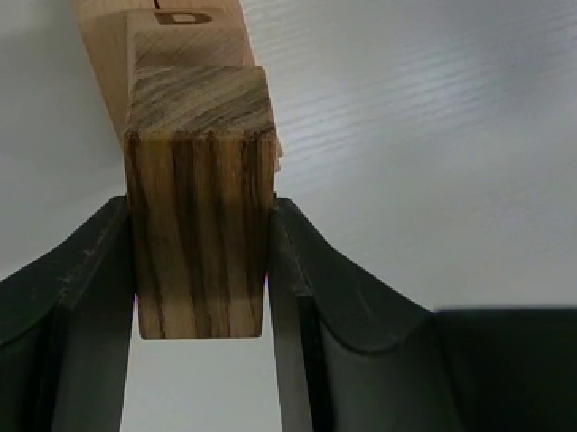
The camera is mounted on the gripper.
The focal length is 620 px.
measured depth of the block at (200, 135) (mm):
124
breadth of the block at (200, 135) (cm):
3.0
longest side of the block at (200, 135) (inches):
2.5
